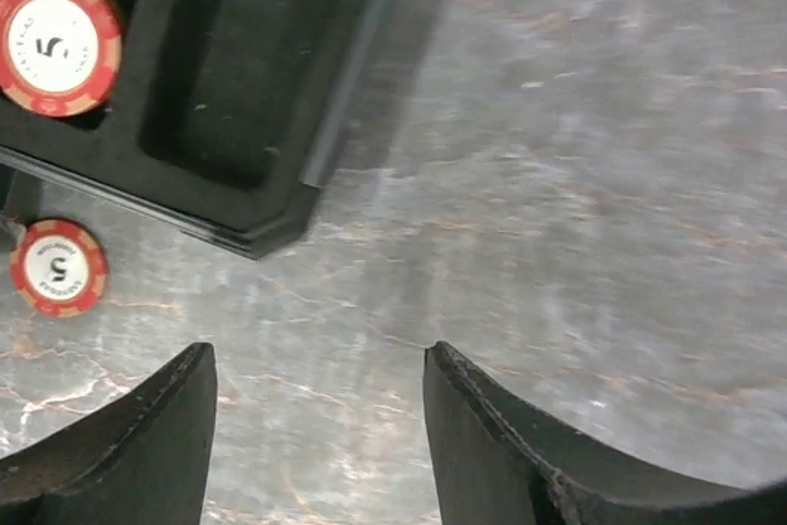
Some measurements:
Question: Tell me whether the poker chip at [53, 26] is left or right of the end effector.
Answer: left

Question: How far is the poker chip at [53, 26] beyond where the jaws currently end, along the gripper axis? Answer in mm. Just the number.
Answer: 92

